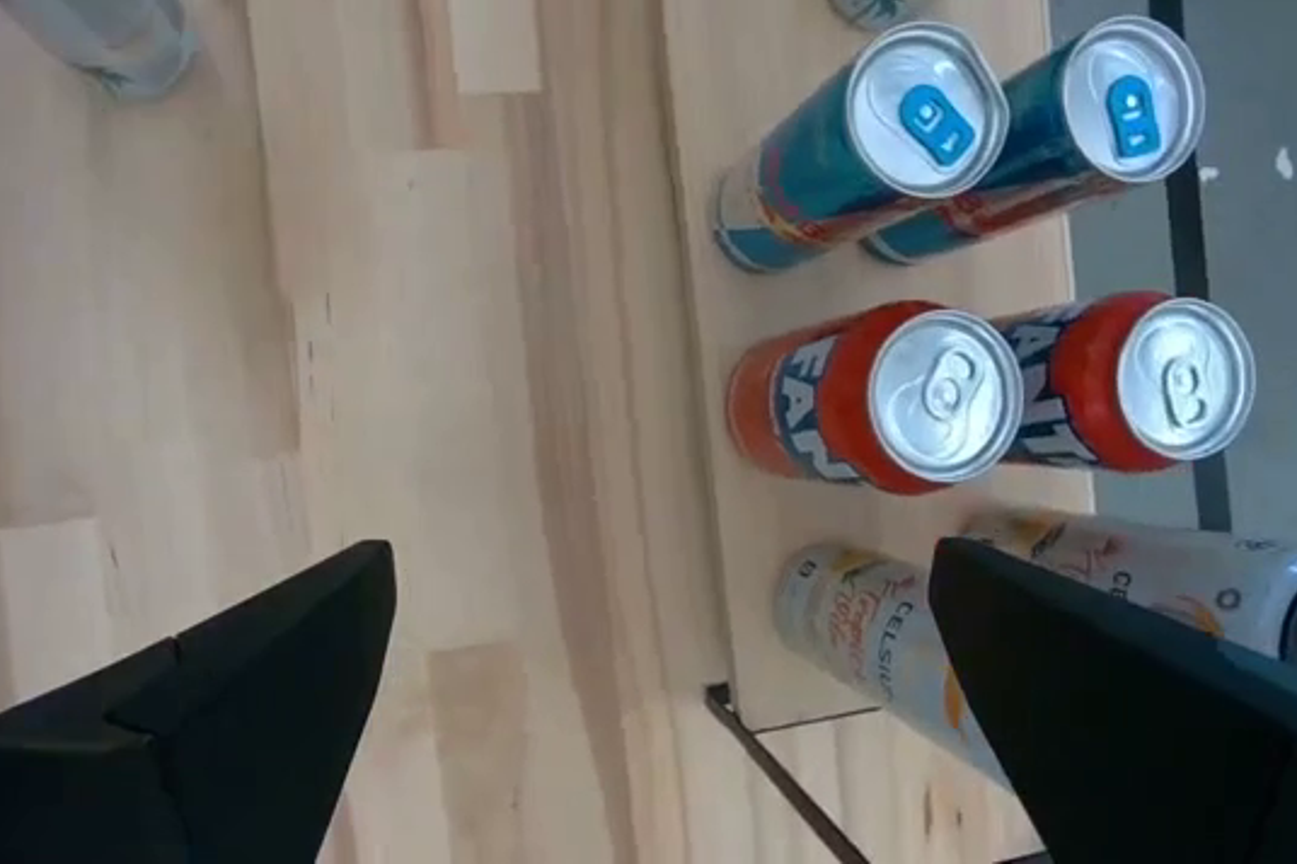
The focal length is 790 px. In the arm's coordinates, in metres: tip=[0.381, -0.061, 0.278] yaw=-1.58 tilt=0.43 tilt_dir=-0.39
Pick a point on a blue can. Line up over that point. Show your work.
Blue can: pixel (886, 141)
Going straight down, the gripper lands at: (520, 492)
Offset right in the image ≈ 0.093 m
Offset up in the image ≈ 0.110 m
Image right, in the arm's axes = (cos(yaw), sin(yaw)) = (cos(-1.58), sin(-1.58)) = (-0.009, -1.000)
Image up, in the arm's axes = (-sin(yaw), cos(yaw)) = (1.000, -0.009)
Move = offset right × image right + offset up × image up = 0.093 × (-0.009, -1.000) + 0.110 × (1.000, -0.009) = (0.109, -0.094) m
New position = tip + move = (0.381, -0.061) + (0.109, -0.094) = (0.490, -0.155) m
Length of the move = √(0.109² + (-0.094)²) = 0.144 m
Already lined up (within 0.02 m)? 0.144 ≥ 0.02, so no
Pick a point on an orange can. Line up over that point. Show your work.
Orange can: pixel (877, 400)
Going straight down, the gripper lands at: (520, 492)
Offset right in the image ≈ 0.098 m
Offset up in the image ≈ 0.035 m
Image right, in the arm's axes = (cos(yaw), sin(yaw)) = (cos(-1.58), sin(-1.58)) = (-0.009, -1.000)
Image up, in the arm's axes = (-sin(yaw), cos(yaw)) = (1.000, -0.009)
Move = offset right × image right + offset up × image up = 0.098 × (-0.009, -1.000) + 0.035 × (1.000, -0.009) = (0.034, -0.098) m
New position = tip + move = (0.381, -0.061) + (0.034, -0.098) = (0.415, -0.159) m
Length of the move = √(0.034² + (-0.098)²) = 0.104 m
Already lined up (within 0.02 m)? 0.104 ≥ 0.02, so no
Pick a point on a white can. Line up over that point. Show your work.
White can: pixel (855, 618)
Going straight down, the gripper lands at: (520, 492)
Offset right in the image ≈ 0.117 m
Offset up in the image ≈ -0.043 m
Image right, in the arm's axes = (cos(yaw), sin(yaw)) = (cos(-1.58), sin(-1.58)) = (-0.009, -1.000)
Image up, in the arm's axes = (-sin(yaw), cos(yaw)) = (1.000, -0.009)
Move = offset right × image right + offset up × image up = 0.117 × (-0.009, -1.000) + (-0.043) × (1.000, -0.009) = (-0.044, -0.117) m
New position = tip + move = (0.381, -0.061) + (-0.044, -0.117) = (0.337, -0.178) m
Length of the move = √((-0.044)² + (-0.117)²) = 0.125 m
Already lined up (within 0.02 m)? 0.125 ≥ 0.02, so no
